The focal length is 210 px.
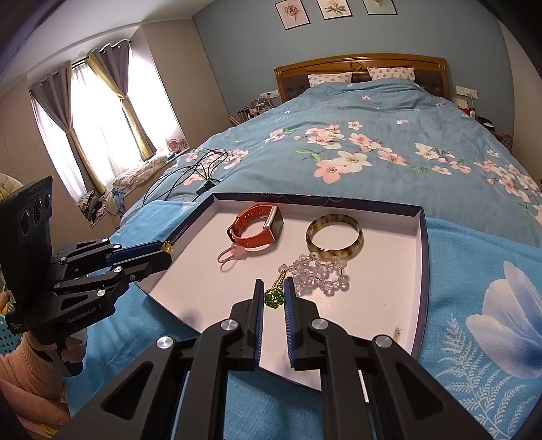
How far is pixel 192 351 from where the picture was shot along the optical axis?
0.225 feet

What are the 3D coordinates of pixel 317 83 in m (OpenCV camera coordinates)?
(0.430, -1.433, 1.565)

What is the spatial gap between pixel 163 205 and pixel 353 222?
0.413m

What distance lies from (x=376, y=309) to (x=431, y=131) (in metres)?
0.894

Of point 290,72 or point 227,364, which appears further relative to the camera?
point 290,72

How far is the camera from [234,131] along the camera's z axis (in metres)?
1.151

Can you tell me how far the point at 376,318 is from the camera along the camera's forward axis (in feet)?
0.471

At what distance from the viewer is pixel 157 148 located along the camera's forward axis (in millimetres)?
2168

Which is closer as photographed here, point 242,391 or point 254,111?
point 242,391

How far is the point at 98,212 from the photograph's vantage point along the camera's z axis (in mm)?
1516

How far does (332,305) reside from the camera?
16.6cm

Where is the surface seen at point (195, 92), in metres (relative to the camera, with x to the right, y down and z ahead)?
(-0.971, -1.811, 2.063)

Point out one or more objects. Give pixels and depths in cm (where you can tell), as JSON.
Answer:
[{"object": "blue towel", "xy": [474, 304]}, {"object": "clear beads", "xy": [318, 272]}, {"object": "green bead pendant", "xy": [274, 298], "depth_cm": 12.7}]

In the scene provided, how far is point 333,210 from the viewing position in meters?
0.234

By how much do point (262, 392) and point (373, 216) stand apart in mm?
202

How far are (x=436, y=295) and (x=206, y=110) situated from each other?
9.577 feet

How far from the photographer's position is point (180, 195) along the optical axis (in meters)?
0.730

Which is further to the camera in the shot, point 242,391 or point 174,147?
point 174,147
